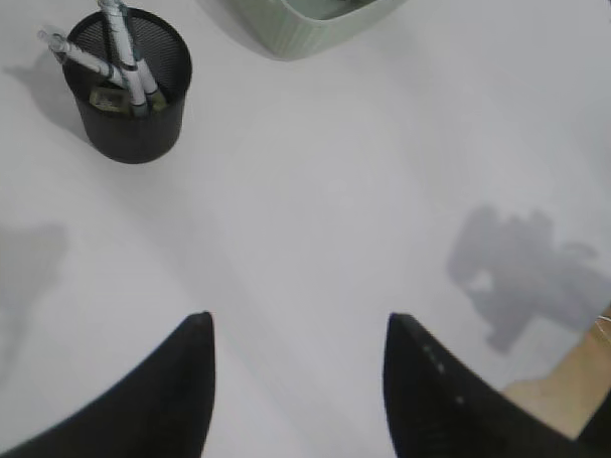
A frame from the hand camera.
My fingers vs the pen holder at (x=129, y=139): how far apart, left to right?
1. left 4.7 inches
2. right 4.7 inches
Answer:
1
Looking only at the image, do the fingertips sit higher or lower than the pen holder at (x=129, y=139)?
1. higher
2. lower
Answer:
2
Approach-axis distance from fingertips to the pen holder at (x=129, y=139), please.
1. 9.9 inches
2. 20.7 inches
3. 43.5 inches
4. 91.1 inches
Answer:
1
